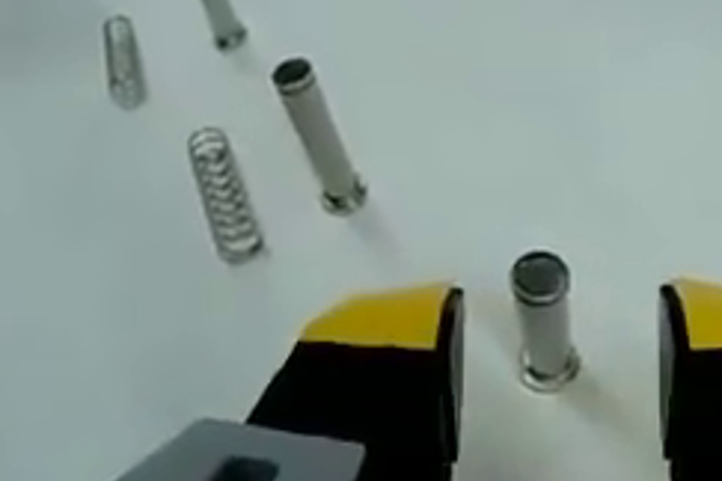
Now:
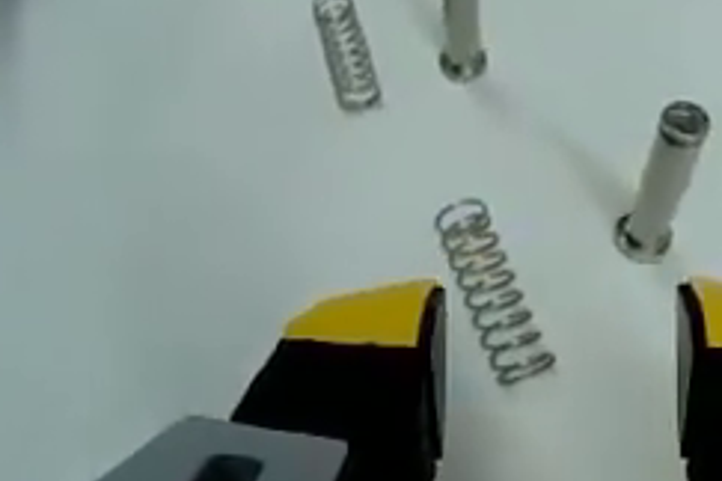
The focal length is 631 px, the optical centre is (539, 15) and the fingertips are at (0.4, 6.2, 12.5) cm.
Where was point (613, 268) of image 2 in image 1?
[521, 400]
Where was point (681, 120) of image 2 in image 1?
[537, 277]
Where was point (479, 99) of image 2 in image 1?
[362, 233]
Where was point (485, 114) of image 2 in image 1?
[368, 249]
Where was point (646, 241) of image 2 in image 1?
[550, 371]
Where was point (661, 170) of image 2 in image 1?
[533, 324]
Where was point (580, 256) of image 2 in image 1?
[482, 394]
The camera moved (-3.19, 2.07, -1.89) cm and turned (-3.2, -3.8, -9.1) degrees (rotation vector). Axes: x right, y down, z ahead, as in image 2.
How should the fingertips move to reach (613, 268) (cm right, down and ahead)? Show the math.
In image 1: (521, 400)
Lens distortion: too large to triangulate
Estimated depth ≈ 16.5 cm
Right of the camera ≈ 2.1 cm
Down from the camera ≈ 7.1 cm
Offset = (right, down, depth) - fingertips = (2.1, 7.1, 16.5) - (0.4, 6.2, 12.5) = (1.7, 0.9, 4.0) cm
If I closed now, would that point be between the fingertips? no
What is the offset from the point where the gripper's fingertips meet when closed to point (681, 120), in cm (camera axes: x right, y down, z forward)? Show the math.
In image 1: (537, 277)
Lens distortion: noticeable, but triangulation still works here
Without the rotation = (537, 277) rotated by (3.2, 3.8, 9.1) degrees = (541, 236)
Disparity in x = 541 - 681 = -140 px
Pixels from centre = 541 - 539 = 2 px
Depth = (focal length * move right - pixels from centre * move ahead) / disparity = (631 * (-3.19) - 2 * (-1.89)) / (-140) = (-2012.89 - (-3.78)) / (-140) = -2009.11 / (-140) = 14.4 cm
Right of the camera = (x - centre x) * depth / focal length = (681 - 539) * 14.4 / 631 = 3.2 cm
Down from the camera = (y - centre y) * depth / focal length = (120 - 15) * 14.4 / 631 = 2.4 cm
Offset = (right, down, depth) - fingertips = (3.2, 2.4, 14.4) - (0.4, 6.2, 12.5) = (2.8, -3.8, 1.9) cm
If I closed now, would that point be between the fingertips? no
